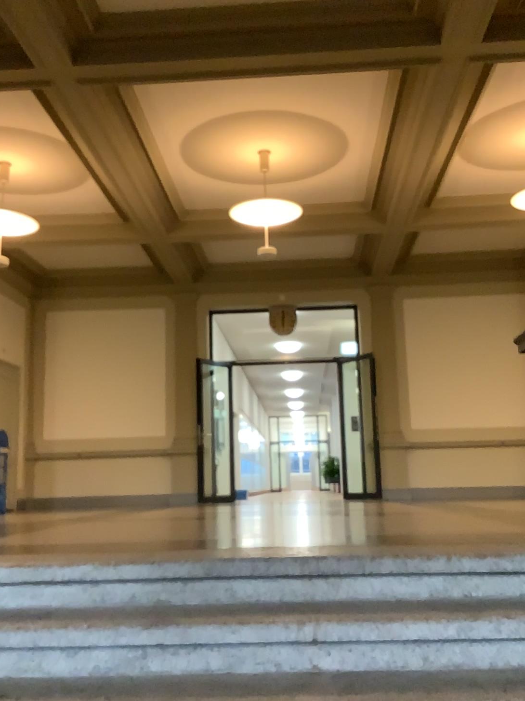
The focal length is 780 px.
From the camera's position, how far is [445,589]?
8.41ft

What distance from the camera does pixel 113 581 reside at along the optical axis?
2.66 metres

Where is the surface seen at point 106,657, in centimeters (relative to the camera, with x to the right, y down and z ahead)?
(-47, 93, 235)

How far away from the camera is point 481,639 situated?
231 cm

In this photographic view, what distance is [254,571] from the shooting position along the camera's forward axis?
8.79 ft

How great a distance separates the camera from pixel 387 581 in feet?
8.48

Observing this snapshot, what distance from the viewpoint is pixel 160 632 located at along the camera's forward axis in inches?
96.1

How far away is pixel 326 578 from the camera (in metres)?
2.62

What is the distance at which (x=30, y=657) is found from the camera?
7.76 ft

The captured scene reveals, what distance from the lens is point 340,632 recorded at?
2361mm
